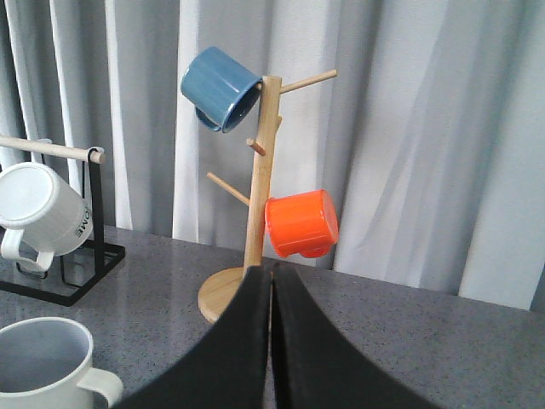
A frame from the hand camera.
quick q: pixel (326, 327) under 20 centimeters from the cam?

yes

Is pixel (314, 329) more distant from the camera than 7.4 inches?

no

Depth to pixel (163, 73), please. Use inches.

It's about 25.2 inches away.

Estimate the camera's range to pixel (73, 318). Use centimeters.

The depth is 49.6 centimeters.

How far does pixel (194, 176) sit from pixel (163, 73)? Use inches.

I'd say 6.4 inches.

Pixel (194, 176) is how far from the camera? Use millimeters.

Around 647 millimeters.

